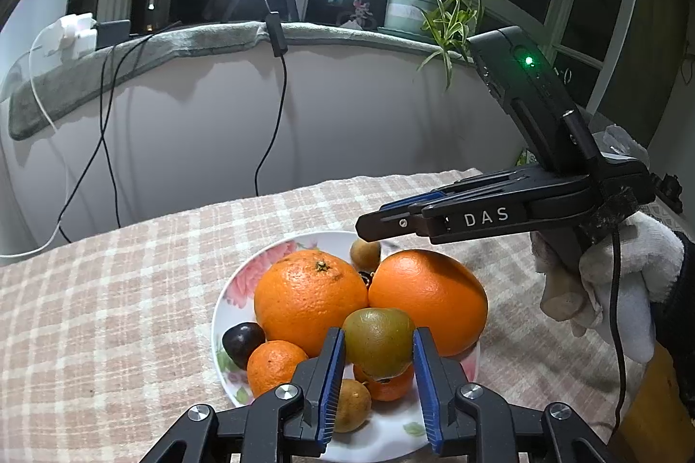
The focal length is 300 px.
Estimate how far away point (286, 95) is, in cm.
38.1
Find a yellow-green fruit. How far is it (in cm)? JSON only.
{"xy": [378, 336], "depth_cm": 11.4}
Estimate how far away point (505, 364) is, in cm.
21.6
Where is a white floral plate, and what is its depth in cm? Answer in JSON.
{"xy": [394, 429], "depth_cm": 14.6}
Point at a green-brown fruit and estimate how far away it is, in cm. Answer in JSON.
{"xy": [364, 254], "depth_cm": 21.3}
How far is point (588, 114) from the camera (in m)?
0.776
